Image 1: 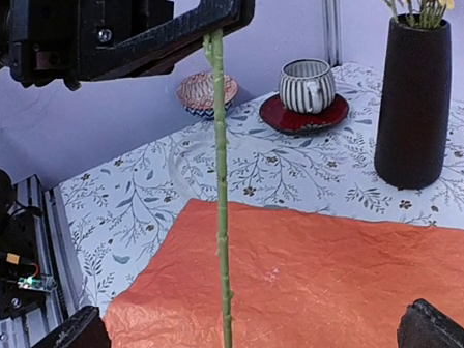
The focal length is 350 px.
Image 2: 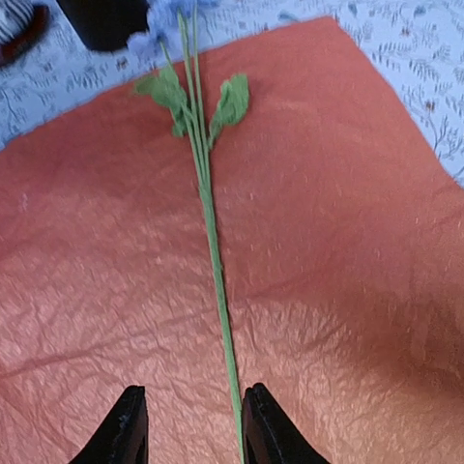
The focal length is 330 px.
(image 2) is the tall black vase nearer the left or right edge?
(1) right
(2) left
2
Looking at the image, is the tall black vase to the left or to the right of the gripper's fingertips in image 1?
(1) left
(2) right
2
